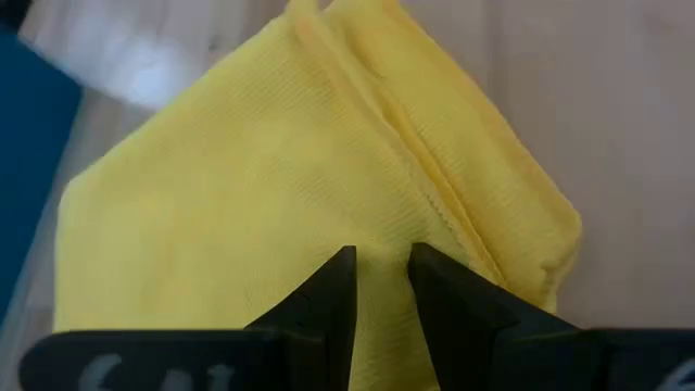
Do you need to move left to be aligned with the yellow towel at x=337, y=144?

Yes

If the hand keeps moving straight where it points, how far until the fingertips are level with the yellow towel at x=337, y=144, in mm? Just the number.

26

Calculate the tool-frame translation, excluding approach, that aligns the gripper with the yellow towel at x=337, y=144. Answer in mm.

15 to the left, 31 up

